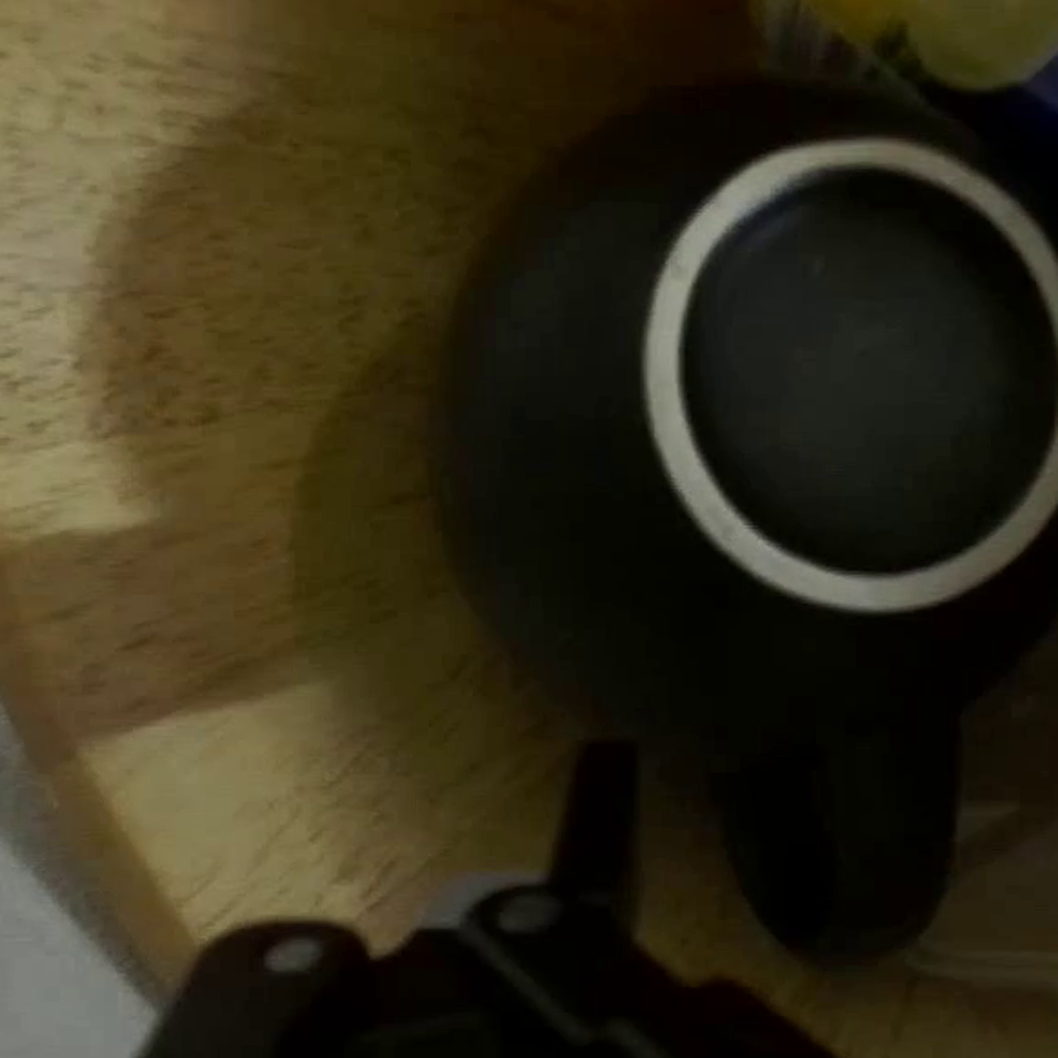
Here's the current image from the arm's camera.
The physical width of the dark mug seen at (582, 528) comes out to 9.0 centimetres.
